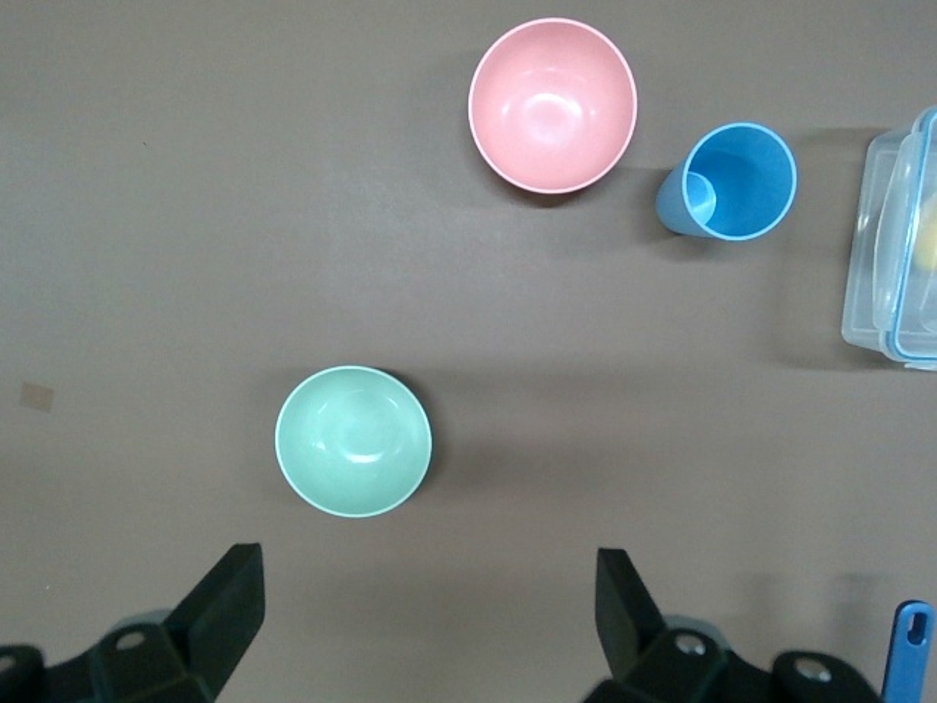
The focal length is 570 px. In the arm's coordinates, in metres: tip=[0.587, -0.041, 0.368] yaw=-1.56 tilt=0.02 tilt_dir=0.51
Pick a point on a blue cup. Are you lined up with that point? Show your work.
Blue cup: at (731, 183)
Where the gripper would land: (461, 379)
Offset right in the image: about 0.233 m
Offset up in the image: about 0.170 m
Image right, in the arm's axes = (cos(yaw), sin(yaw)) = (cos(-1.56), sin(-1.56)) = (0.011, -1.000)
Image up, in the arm's axes = (-sin(yaw), cos(yaw)) = (1.000, 0.011)
Move = offset right * image right + offset up * image up = 0.233 * (0.011, -1.000) + 0.170 * (1.000, 0.011) = (0.173, -0.231) m
Goal = tip + move = (0.587, -0.041) + (0.173, -0.231) = (0.760, -0.272) m
Length of the move = sqrt(0.173^2 + (-0.231)^2) = 0.289 m
Lined up (within 0.02 m)? 0.289 >= 0.02, so no
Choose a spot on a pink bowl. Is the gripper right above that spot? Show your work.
Pink bowl: at (551, 104)
Where the gripper would land: (461, 379)
Offset right in the image: about 0.082 m
Offset up in the image: about 0.242 m
Image right, in the arm's axes = (cos(yaw), sin(yaw)) = (cos(-1.56), sin(-1.56)) = (0.011, -1.000)
Image up, in the arm's axes = (-sin(yaw), cos(yaw)) = (1.000, 0.011)
Move = offset right * image right + offset up * image up = 0.082 * (0.011, -1.000) + 0.242 * (1.000, 0.011) = (0.243, -0.079) m
Goal = tip + move = (0.587, -0.041) + (0.243, -0.079) = (0.830, -0.120) m
Length of the move = sqrt(0.243^2 + (-0.079)^2) = 0.256 m
Lined up (within 0.02 m)? 0.256 >= 0.02, so no
